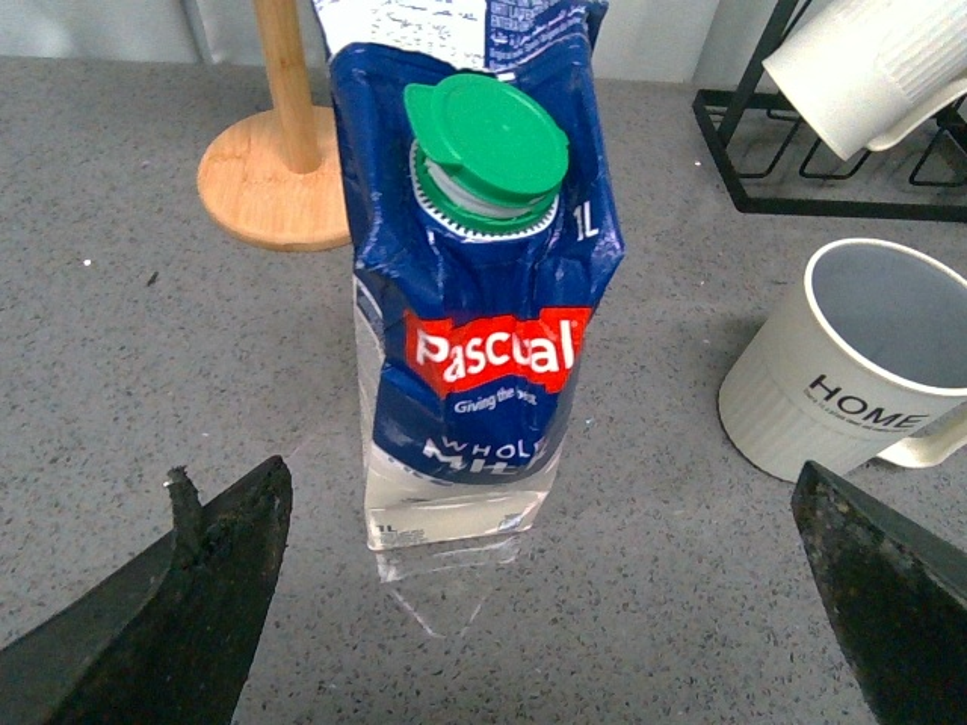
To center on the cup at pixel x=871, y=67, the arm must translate right.
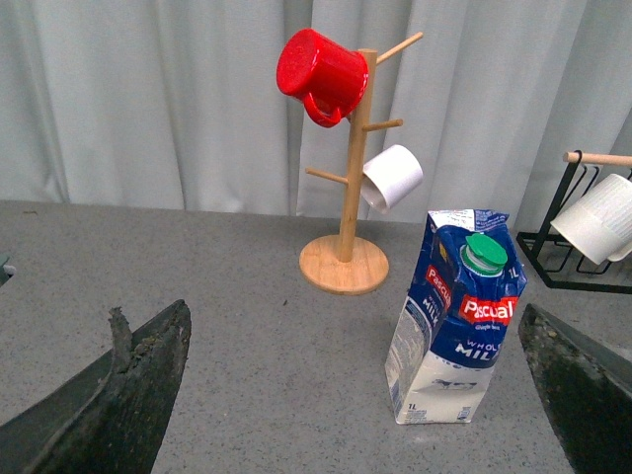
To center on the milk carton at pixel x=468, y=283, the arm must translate right.
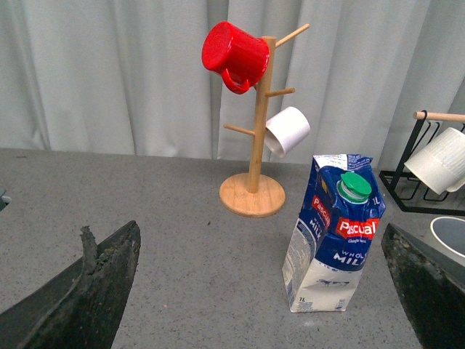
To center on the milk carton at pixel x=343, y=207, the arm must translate right.
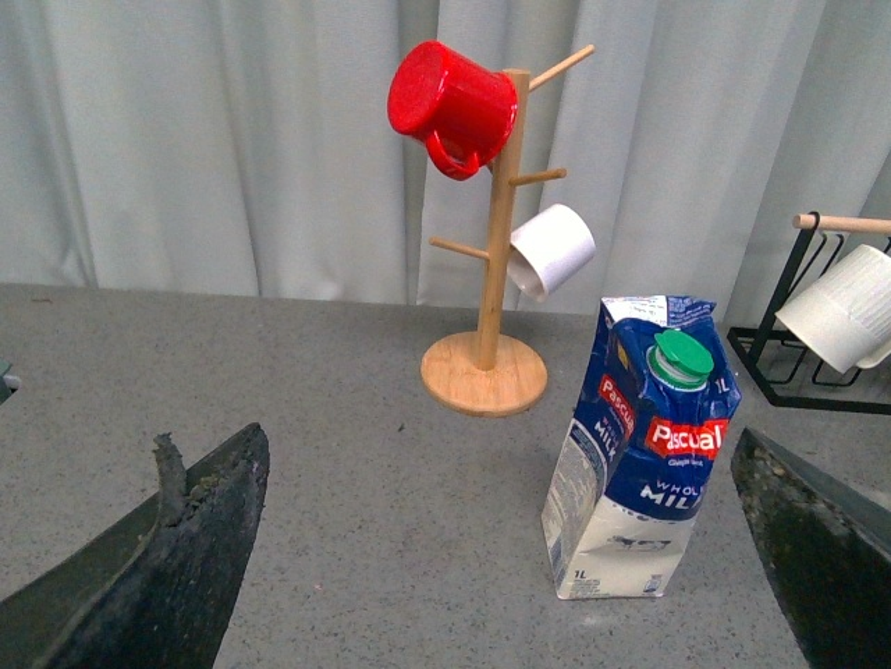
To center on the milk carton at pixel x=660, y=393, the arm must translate right.
